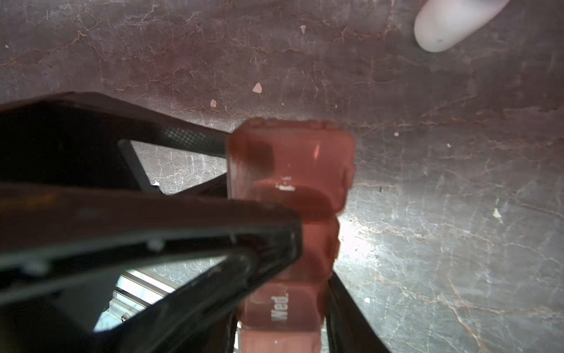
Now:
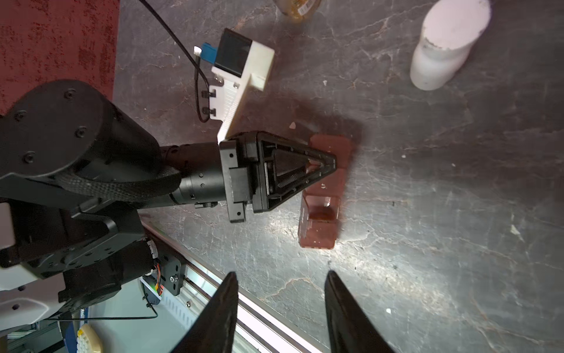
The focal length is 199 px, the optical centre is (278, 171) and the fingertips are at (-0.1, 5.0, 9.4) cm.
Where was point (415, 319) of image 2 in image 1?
[393, 305]
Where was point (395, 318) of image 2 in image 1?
[374, 306]
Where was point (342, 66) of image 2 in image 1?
[327, 6]
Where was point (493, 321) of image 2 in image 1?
[465, 298]
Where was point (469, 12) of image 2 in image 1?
out of view
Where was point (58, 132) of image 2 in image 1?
out of view
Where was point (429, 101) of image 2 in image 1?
[432, 66]
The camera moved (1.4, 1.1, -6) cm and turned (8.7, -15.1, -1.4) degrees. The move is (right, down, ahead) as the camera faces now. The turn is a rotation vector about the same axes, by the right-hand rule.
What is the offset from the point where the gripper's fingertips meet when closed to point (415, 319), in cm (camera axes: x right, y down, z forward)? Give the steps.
Same point in image 1: (393, 305)
Lens distortion: small
Without the rotation = (393, 305) rotated by (-8.7, 15.1, 1.4) degrees = (500, 403)
Parallax in x = 500 − 415 = 85 px
Pixels from centre = 500 − 278 = 222 px
Depth = (focal length × move right − pixels from centre × move ahead) ÷ parallax = (199 × 1.4 − 222 × (-6)) ÷ 85 = (278.6 − (-1332)) ÷ 85 = 1610.6 ÷ 85 = 18.9 cm
Right of the camera ≈ 13.1 cm
Down from the camera ≈ 13.2 cm
From the fingertips = (right, down, depth) − fingertips = (13.1, 13.2, 18.9) − (-0.1, 5.0, 9.4) = (13.2, 8.2, 9.5) cm
If I closed now, would that point be between the fingertips? no
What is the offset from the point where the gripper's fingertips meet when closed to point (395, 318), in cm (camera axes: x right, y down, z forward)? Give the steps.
Same point in image 1: (374, 306)
Lens distortion: small
Without the rotation = (374, 306) rotated by (-8.7, 15.1, 1.4) degrees = (467, 396)
Parallax in y = 396 − 318 = 78 px
Pixels from centre = 396 − 171 = 225 px
Depth = (focal length × move down − pixels from centre × move ahead) ÷ parallax = (199 × 1.1 − 225 × (-6)) ÷ 78 = (218.9 − (-1350)) ÷ 78 = 1568.9 ÷ 78 = 20.1 cm
Right of the camera ≈ 11.9 cm
Down from the camera ≈ 14.0 cm
From the fingertips = (right, down, depth) − fingertips = (11.9, 14.0, 20.1) − (-0.1, 5.0, 9.4) = (12.0, 9.0, 10.7) cm
If I closed now, would that point be between the fingertips? no
